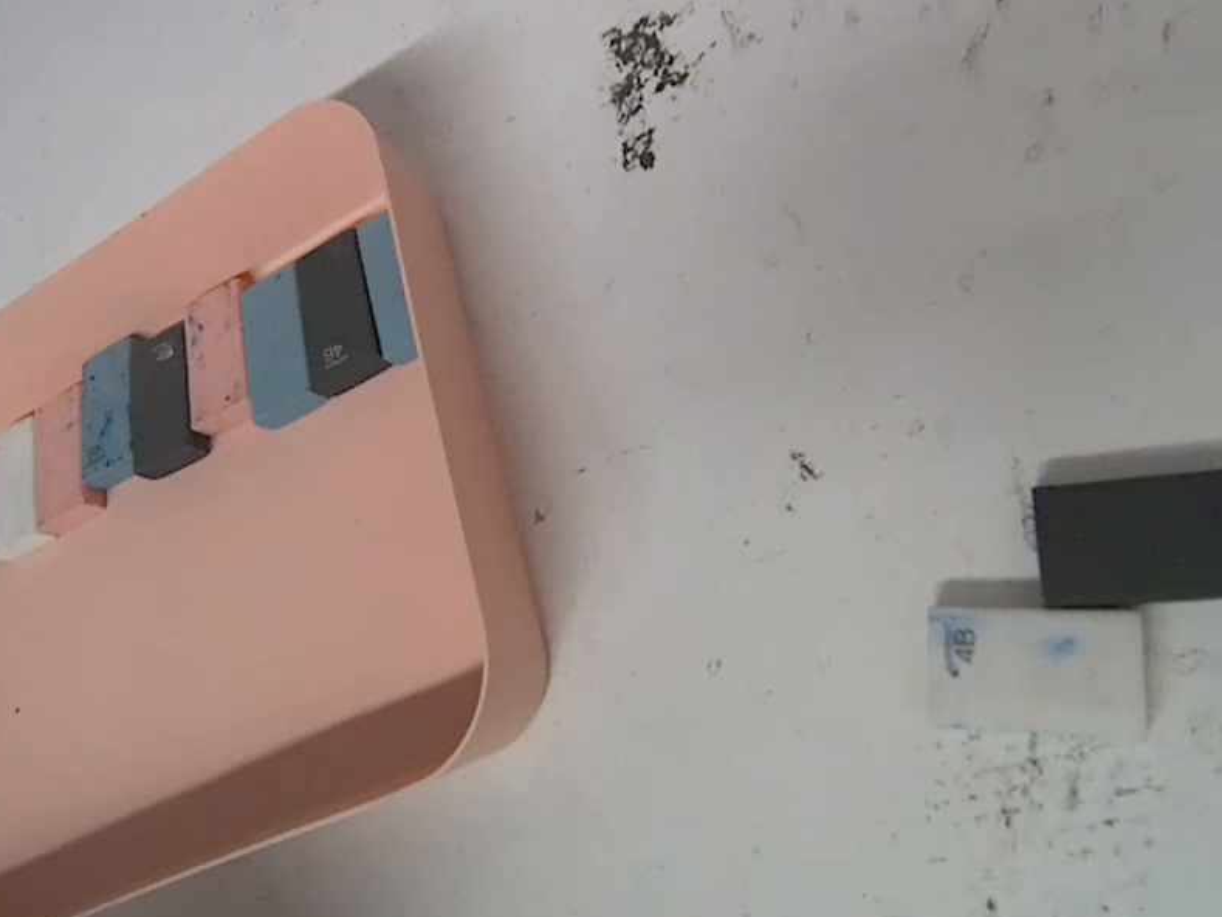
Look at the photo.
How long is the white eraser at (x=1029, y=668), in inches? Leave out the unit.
1.7
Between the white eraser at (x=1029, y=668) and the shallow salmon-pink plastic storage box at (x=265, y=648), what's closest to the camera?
white eraser
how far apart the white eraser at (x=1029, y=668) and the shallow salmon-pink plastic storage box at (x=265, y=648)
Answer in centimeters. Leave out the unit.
22.3
